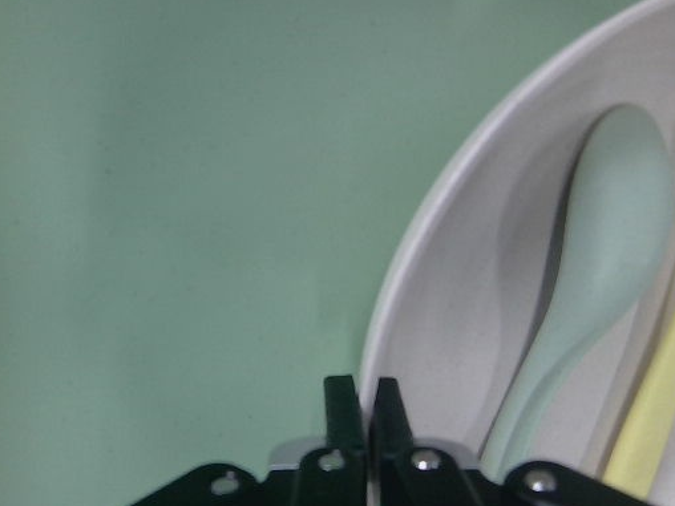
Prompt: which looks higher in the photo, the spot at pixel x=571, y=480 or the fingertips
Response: The fingertips are higher in the photo.

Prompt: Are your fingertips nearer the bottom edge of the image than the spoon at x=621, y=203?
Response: Yes.

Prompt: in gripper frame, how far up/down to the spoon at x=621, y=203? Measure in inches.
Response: It's 2.1 inches up in the gripper's frame.

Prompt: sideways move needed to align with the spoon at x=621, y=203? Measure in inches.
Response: Probably 2.8 inches right.

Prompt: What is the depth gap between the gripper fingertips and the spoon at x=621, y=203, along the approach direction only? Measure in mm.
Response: The spoon at x=621, y=203 is 21 millimetres ahead.

